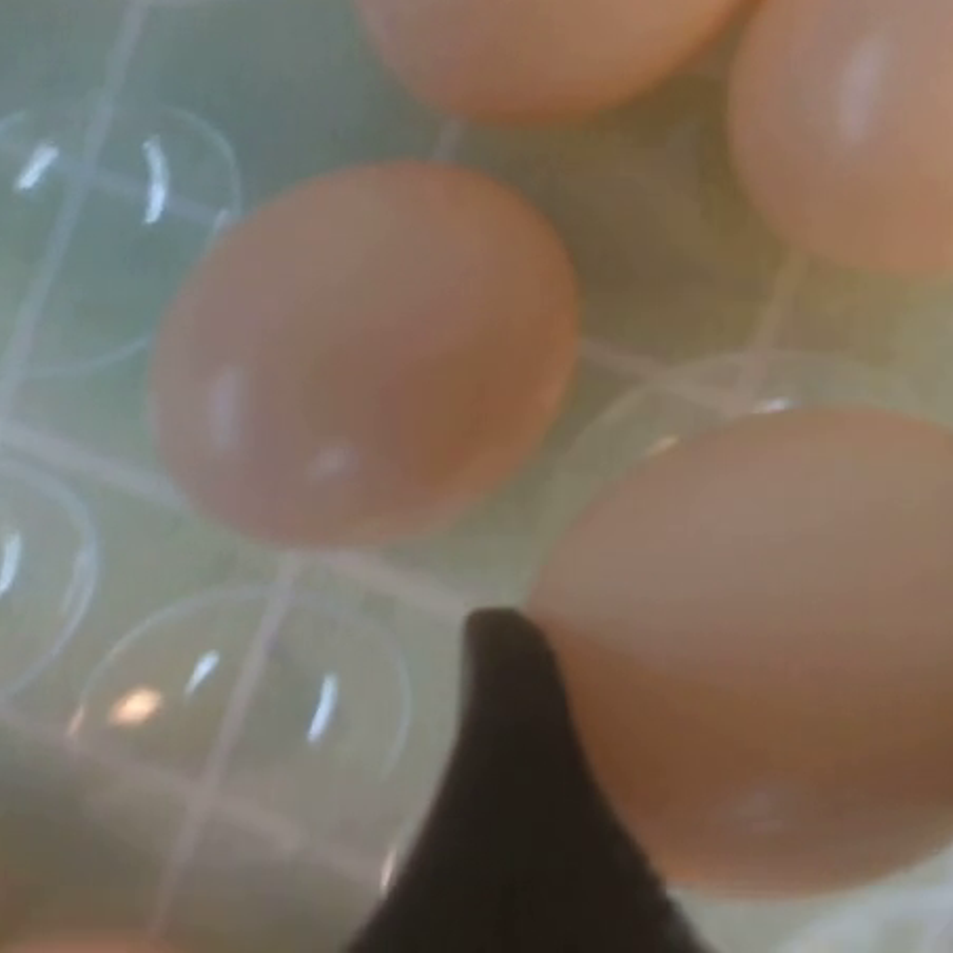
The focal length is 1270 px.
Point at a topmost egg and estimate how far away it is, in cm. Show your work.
Pixel: (500, 30)
Endpoints: (370, 30), (720, 30)
Apparent size = 720 − 370 = 350 px
Real size ≈ 3.9 cm
Depth = focal length × real size / apparent size = 1270 × 3.9 / 350 = 14.2 cm
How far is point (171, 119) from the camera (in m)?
0.179
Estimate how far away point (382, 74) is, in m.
0.173
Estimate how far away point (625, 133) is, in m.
0.166
